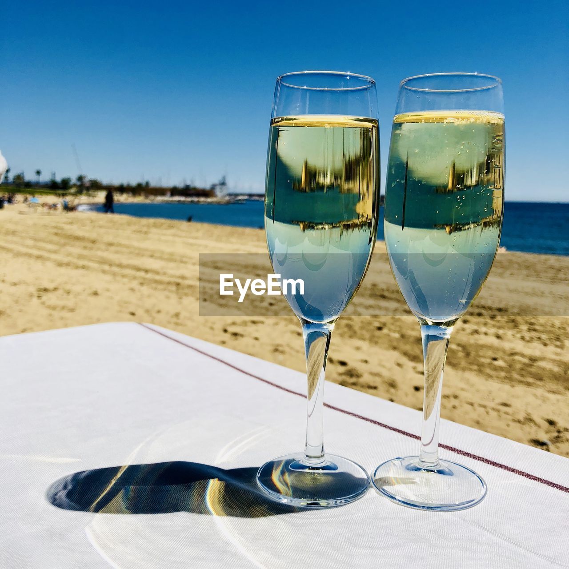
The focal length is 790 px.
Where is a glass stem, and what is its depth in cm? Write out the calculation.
Location: (315, 388)
Edges: (314, 465), (316, 324)
Size in the image = sqrt((316 - 314)**2 + (465 - 324)**2) = 141 px
Real size ~ 6.9 cm
Depth = focal length * real size / size in the image = 790 * 6.9 / 141 = 38.7 cm
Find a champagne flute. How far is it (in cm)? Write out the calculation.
Location: (440, 247)
Edges: (426, 506), (454, 73)
Size in the image = sqrt((454 - 426)**2 + (506 - 73)**2) = 434 px
Real size ~ 20.5 cm
Depth = focal length * real size / size in the image = 790 * 20.5 / 434 = 37.3 cm
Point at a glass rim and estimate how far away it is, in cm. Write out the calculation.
Location: (451, 74)
Edges: (399, 83), (501, 80)
Size in the image = sqrt((501 - 399)**2 + (83 - 80)**2) = 102 px
Real size ~ 4.9 cm
Depth = focal length * real size / size in the image = 790 * 4.9 / 102 = 38.0 cm
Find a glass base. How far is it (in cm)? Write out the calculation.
Location: (430, 485)
Edges: (373, 478), (485, 491)
Size in the image = sqrt((485 - 373)**2 + (491 - 478)**2) = 113 px
Real size ~ 5.4 cm
Depth = focal length * real size / size in the image = 790 * 5.4 / 113 = 37.8 cm
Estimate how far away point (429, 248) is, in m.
0.36
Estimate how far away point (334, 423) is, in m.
0.44
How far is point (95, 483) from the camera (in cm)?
35.7
